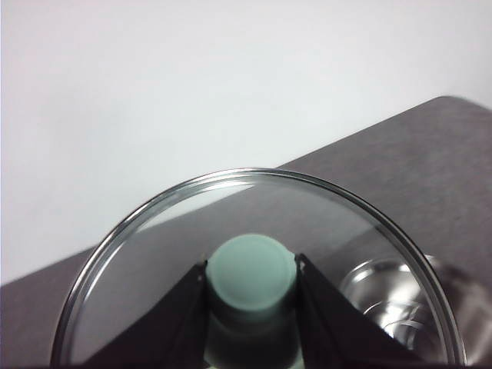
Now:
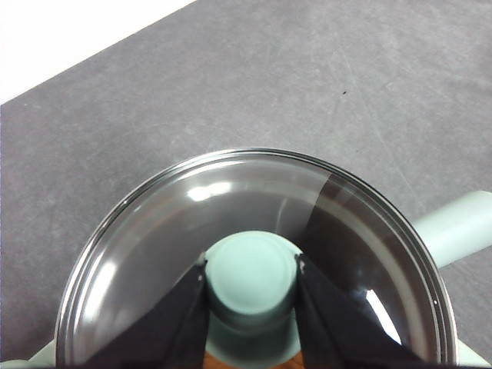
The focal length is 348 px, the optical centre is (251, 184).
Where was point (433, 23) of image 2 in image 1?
out of view
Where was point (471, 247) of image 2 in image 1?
out of view
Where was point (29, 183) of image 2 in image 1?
hidden
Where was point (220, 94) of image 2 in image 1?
hidden
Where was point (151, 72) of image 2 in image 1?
hidden
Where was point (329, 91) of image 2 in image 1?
[445, 215]
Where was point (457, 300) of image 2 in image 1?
out of view
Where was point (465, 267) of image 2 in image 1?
out of view
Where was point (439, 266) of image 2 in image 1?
out of view
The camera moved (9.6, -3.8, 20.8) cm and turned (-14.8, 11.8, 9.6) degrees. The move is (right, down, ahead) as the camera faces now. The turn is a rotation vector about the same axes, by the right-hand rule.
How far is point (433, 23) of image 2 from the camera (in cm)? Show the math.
Match in image 1: out of view, so can't triangulate
Depth by eye ≈ 49.5 cm
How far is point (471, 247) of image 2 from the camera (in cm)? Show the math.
Match in image 1: out of view, so can't triangulate
Depth by eye ≈ 19.8 cm
